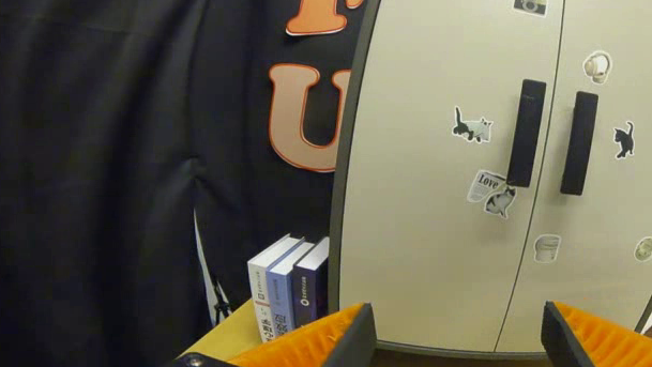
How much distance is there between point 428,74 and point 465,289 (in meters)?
0.360

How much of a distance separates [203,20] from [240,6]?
0.427ft

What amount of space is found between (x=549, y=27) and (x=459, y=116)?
0.648ft

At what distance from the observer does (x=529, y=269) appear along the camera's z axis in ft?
1.390

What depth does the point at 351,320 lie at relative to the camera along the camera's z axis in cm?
14.9

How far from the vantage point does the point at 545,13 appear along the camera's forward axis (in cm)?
34.1

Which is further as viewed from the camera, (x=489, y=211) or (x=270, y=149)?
(x=270, y=149)

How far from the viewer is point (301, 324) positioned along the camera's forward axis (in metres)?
0.568

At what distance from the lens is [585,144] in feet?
1.111

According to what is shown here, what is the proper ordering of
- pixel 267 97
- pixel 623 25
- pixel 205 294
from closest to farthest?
pixel 623 25 < pixel 267 97 < pixel 205 294

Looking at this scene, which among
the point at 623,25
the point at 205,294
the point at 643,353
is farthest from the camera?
the point at 205,294

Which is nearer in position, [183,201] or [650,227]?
[650,227]

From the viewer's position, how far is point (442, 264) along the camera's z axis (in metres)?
0.465

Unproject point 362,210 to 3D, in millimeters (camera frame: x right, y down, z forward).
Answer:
(50, 43, 482)

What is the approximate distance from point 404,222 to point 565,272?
263 millimetres

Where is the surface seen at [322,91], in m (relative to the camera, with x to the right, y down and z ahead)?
(-0.019, -0.286, 0.933)

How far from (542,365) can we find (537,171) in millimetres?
540

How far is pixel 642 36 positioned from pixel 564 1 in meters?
0.142

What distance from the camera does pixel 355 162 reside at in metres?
0.468

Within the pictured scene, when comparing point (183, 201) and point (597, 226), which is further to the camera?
point (183, 201)

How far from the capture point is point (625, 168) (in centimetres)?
34.2

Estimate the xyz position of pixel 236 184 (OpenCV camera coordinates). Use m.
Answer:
(-0.298, 0.011, 1.097)

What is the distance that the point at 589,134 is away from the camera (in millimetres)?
334
